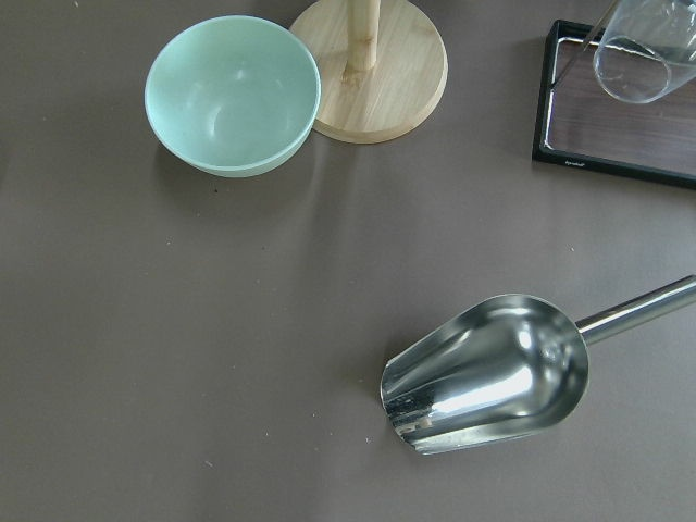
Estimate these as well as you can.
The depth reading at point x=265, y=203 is 42 cm.
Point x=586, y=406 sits 39 cm from the camera.
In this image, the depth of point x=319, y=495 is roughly 37 cm.
